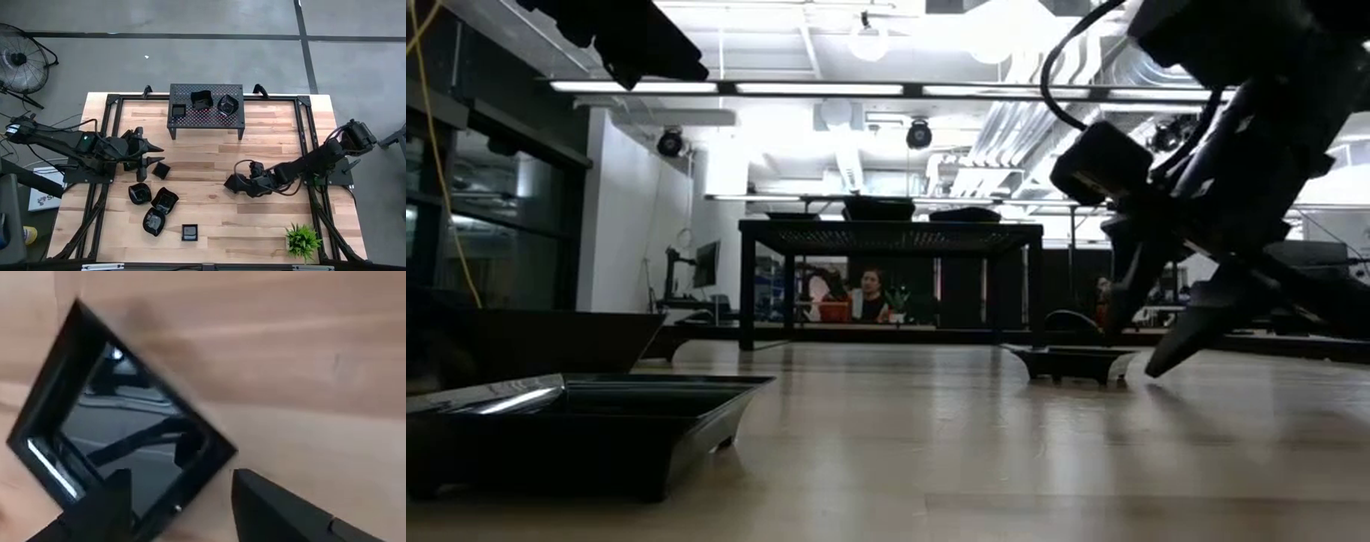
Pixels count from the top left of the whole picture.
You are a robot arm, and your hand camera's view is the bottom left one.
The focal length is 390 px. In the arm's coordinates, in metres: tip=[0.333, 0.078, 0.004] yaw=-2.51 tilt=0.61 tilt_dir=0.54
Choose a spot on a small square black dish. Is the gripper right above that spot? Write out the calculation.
Small square black dish: pixel (118, 440)
Where the gripper would land: (201, 471)
Offset right in the picture ≈ -0.031 m
Offset up in the picture ≈ 0.003 m
Picture right, in the arm's axes = (cos(yaw), sin(yaw)) = (cos(-2.51), sin(-2.51)) = (-0.807, -0.590)
Picture up, in the arm's axes = (-sin(yaw), cos(yaw)) = (0.590, -0.807)
Move = offset right × picture right + offset up × picture up = -0.031 × (-0.807, -0.590) + 0.003 × (0.590, -0.807) = (0.027, 0.016) m
Target = tip + move = (0.333, 0.078) + (0.027, 0.016) = (0.360, 0.094) m
Length of the move = √(0.027² + 0.016²) = 0.031 m
Lined up (within 0.02 m)? 0.031 ≥ 0.02, so no
